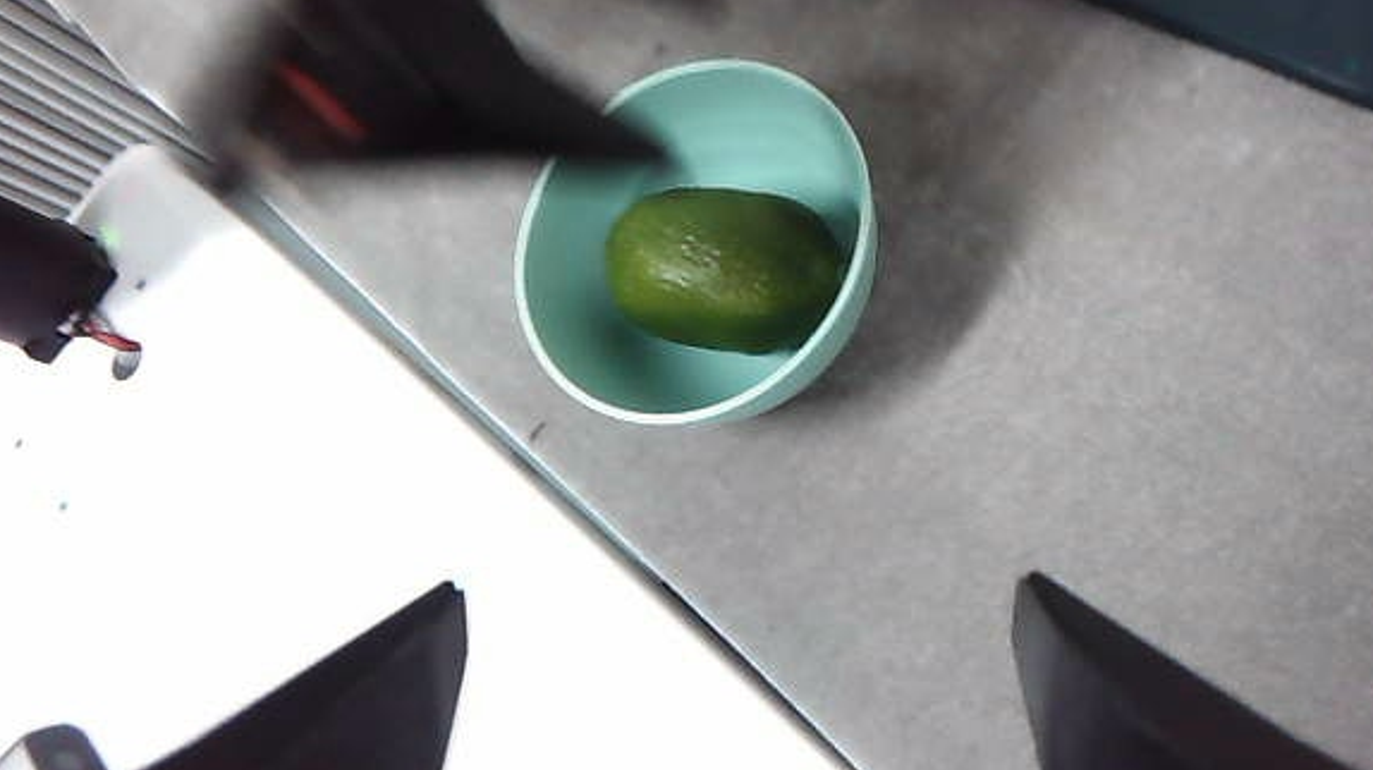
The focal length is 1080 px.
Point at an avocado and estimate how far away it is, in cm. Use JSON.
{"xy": [725, 269], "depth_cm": 33.0}
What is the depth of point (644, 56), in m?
0.431
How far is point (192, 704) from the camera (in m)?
0.422
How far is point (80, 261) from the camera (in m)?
0.500
